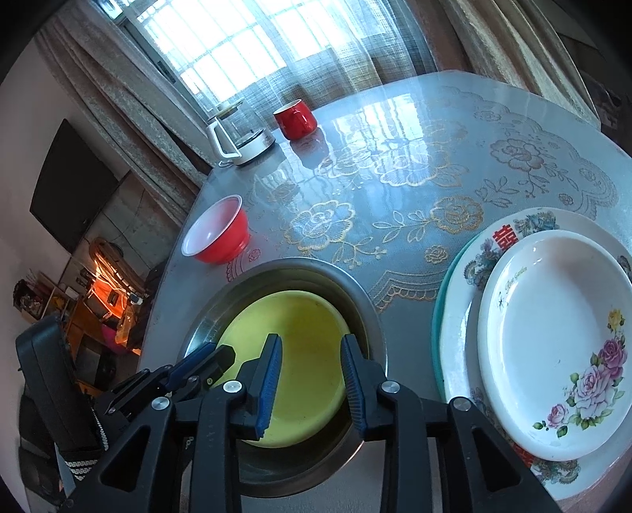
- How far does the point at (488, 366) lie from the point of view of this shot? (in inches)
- It's roughly 3.8in from the lens.
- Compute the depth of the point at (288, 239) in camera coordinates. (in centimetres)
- The point at (288, 239) sits about 29.8cm away.
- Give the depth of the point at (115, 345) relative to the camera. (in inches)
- 67.9in, roughly.
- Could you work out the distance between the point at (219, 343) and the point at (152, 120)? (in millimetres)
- Best guess: 1026mm.
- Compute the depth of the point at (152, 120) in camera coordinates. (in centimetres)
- Roughly 68.2cm.
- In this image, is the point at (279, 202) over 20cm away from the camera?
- yes
